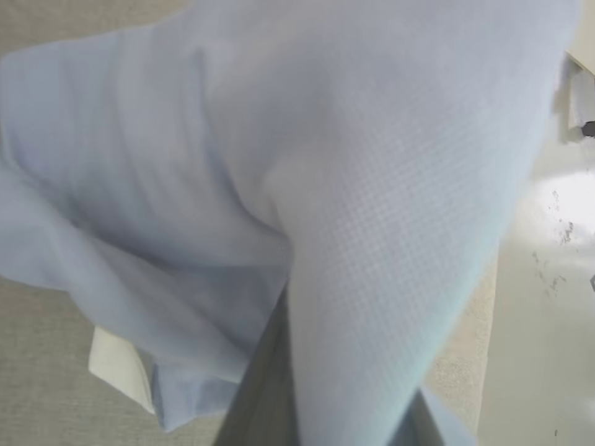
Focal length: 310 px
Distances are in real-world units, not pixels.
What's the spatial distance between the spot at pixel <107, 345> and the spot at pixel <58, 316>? 1.1 in
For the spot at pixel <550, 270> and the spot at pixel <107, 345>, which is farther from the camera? the spot at pixel <550, 270>
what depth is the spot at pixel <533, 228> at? 32.6 in
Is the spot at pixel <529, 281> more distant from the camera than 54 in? no
